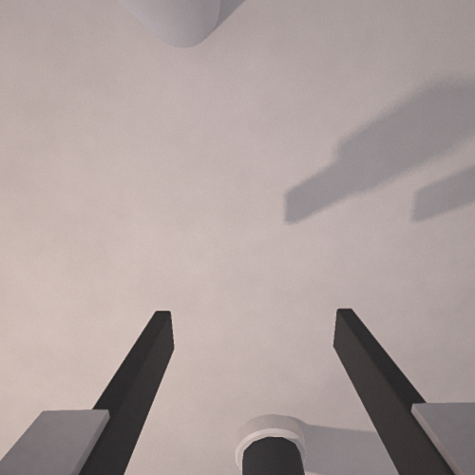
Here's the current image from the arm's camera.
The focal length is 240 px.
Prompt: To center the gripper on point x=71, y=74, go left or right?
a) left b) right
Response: a)

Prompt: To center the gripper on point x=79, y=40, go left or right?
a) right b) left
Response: b)

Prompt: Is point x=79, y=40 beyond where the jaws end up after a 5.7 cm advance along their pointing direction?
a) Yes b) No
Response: a)

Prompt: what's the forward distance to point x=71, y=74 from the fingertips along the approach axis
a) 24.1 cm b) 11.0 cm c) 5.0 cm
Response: b)

